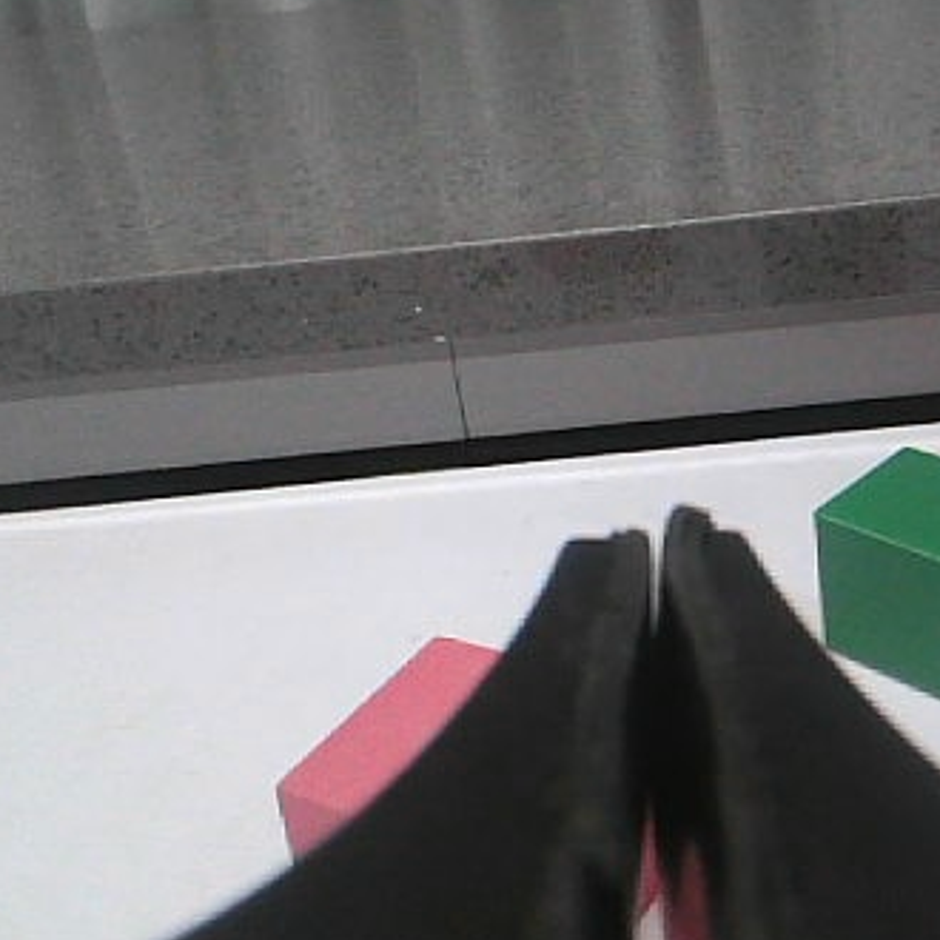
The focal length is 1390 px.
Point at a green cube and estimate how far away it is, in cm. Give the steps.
Pixel: (930, 542)
Edges: (928, 454), (928, 690)
Size in the image = 690 - 454 = 236 px
Real size: about 7.1 cm
Depth = focal length * real size / size in the image = 1390 * 7.1 / 236 = 41.8 cm
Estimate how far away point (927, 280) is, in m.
0.536
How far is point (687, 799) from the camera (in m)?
0.094
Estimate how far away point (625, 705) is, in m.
0.093
